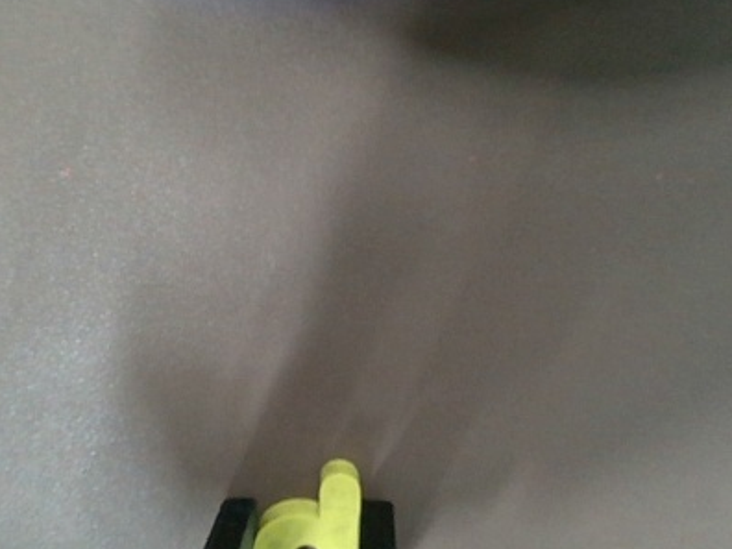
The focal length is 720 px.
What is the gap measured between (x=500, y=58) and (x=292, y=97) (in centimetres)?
4.1

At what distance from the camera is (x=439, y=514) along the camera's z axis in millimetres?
158

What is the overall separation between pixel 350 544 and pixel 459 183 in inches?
3.06

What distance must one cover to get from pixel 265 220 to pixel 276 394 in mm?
37

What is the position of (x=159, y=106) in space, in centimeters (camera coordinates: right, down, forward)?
(-4.0, -3.3, 13.9)

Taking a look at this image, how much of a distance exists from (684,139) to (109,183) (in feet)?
0.380

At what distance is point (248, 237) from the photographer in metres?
0.145

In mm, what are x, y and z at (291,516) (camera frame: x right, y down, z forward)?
(-16, 51, 149)

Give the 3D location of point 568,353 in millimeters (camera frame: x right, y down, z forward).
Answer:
(43, 17, 153)

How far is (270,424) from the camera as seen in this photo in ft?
0.499

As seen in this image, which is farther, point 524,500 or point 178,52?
point 524,500

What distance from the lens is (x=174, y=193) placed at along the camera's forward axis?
14.2 centimetres

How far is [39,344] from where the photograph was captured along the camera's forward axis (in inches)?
5.77

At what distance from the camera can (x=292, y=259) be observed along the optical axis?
146 millimetres

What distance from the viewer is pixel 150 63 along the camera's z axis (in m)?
0.138

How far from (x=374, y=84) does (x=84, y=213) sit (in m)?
0.063

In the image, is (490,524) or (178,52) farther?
(490,524)

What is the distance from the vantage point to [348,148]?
142mm

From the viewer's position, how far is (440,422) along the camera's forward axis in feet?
0.505

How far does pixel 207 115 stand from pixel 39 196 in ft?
0.123
